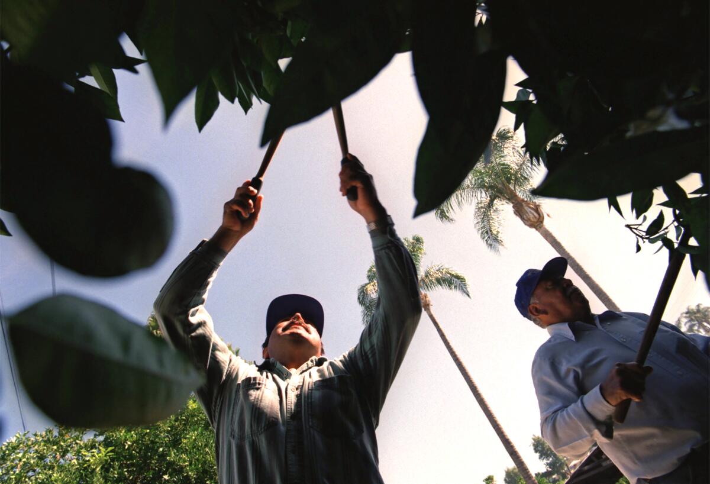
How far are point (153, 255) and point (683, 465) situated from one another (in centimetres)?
251

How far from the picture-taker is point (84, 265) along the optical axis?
223 mm

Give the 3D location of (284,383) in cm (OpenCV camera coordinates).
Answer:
(-27, 54, 193)

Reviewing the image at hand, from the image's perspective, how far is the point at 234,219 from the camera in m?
1.29

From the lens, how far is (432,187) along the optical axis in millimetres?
307

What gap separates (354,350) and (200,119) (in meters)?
1.56

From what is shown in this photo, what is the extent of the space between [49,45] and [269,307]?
247 centimetres

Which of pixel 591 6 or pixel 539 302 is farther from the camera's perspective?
pixel 539 302

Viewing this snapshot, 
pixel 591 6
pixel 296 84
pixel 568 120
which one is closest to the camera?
pixel 296 84

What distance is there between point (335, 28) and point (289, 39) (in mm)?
609

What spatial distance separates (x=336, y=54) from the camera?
11.4 inches

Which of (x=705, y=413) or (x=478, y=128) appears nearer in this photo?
(x=478, y=128)

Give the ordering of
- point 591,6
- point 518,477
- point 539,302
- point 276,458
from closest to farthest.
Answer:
point 591,6 < point 276,458 < point 539,302 < point 518,477

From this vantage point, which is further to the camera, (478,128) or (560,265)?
(560,265)

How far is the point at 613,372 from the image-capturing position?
2.00m

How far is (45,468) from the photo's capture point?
7969mm

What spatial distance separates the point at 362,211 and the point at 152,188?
135 cm

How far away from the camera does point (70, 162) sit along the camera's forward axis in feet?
0.78

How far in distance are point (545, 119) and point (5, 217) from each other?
0.53 m

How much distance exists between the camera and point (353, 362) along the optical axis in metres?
1.97

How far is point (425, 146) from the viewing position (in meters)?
0.31

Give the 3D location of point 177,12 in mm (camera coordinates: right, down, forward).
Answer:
(-108, -140, 304)

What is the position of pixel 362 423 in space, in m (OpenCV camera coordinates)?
(0.03, 0.63, 1.73)
